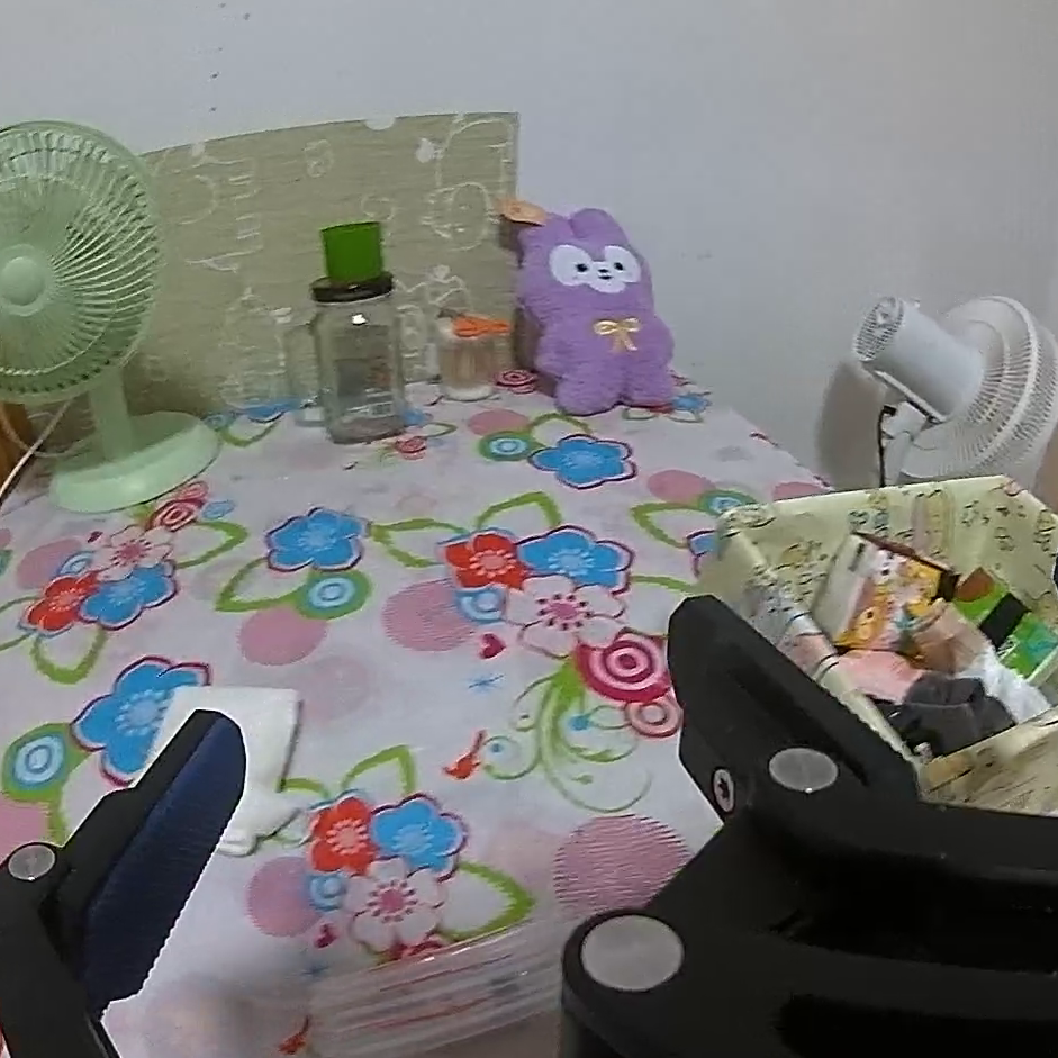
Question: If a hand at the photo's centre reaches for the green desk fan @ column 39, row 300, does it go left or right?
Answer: Left

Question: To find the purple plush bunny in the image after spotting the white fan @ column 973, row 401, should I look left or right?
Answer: Left

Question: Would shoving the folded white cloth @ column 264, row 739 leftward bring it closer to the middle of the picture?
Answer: No

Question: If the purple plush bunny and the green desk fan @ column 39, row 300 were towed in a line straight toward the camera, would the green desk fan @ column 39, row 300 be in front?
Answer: Yes

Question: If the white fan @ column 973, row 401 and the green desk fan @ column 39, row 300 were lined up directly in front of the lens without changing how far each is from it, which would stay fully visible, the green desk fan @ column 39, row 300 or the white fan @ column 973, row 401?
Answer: The green desk fan

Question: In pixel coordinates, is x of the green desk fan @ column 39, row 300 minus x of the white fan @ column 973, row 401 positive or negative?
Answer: Negative

